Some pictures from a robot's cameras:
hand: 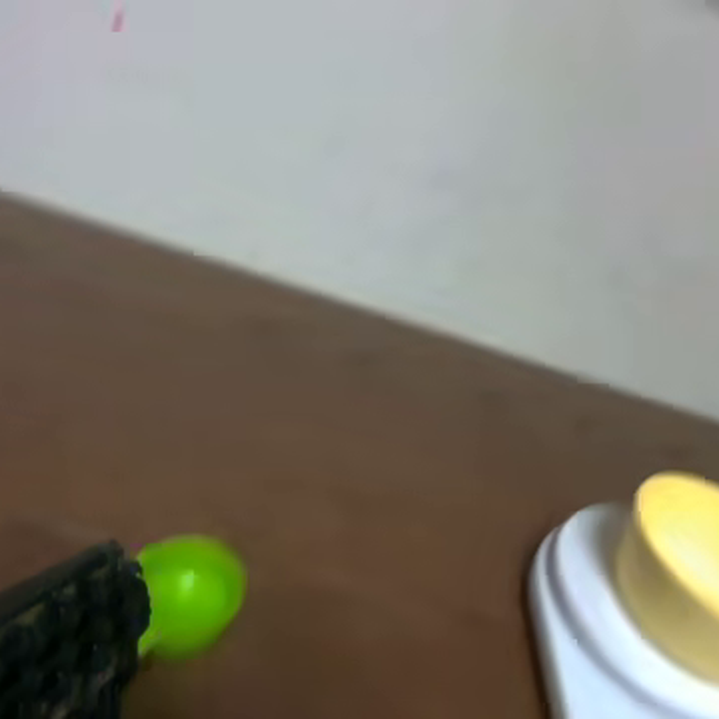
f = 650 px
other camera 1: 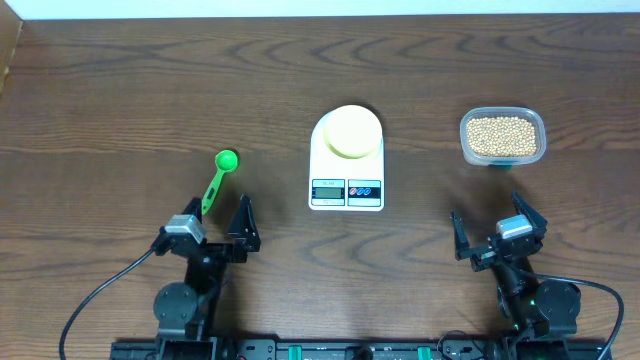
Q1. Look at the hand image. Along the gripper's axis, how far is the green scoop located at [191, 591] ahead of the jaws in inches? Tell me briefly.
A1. Close to 5.5 inches.

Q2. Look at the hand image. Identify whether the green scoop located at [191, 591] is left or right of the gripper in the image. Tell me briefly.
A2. Left for the green scoop located at [191, 591].

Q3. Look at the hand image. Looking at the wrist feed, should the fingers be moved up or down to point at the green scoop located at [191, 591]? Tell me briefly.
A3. In the picture, down.

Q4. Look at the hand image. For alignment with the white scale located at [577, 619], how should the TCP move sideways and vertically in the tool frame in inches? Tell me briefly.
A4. Approximately 2.5 inches right and 7.6 inches down.

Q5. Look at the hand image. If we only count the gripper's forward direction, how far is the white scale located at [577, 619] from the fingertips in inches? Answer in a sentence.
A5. It's 6.7 inches.

